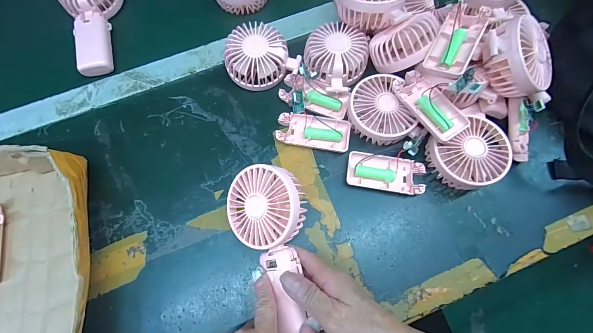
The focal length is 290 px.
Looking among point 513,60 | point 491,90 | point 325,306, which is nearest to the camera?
point 325,306

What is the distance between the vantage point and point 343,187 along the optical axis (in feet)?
1.217

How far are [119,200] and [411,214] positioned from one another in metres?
0.362

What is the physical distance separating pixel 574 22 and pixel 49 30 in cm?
79.0

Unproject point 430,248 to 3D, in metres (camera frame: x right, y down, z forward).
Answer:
(0.158, 0.097, 0.351)

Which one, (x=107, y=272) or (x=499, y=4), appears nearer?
(x=107, y=272)

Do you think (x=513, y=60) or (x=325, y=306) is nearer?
(x=325, y=306)

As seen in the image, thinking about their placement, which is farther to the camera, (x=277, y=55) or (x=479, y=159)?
(x=277, y=55)

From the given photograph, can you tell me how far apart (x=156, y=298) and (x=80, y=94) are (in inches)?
11.74

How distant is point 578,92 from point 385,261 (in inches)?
12.60

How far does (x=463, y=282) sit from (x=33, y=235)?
0.498 m

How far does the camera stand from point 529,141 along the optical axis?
39.4cm

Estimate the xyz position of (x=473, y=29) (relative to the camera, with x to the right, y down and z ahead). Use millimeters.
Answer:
(208, -162, 353)

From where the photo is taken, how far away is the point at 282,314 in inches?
11.05

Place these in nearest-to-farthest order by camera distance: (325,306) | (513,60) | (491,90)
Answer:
1. (325,306)
2. (513,60)
3. (491,90)

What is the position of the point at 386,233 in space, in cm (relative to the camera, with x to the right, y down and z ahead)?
(10.7, 8.1, 35.5)

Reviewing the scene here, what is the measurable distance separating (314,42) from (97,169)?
0.330m

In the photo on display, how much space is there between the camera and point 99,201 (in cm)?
36.0

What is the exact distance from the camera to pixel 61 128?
39.0 cm

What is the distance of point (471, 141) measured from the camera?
13.57 inches

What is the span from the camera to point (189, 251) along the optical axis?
1.129 ft

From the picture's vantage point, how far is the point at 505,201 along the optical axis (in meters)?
0.367

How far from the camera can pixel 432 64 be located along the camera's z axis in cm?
34.9
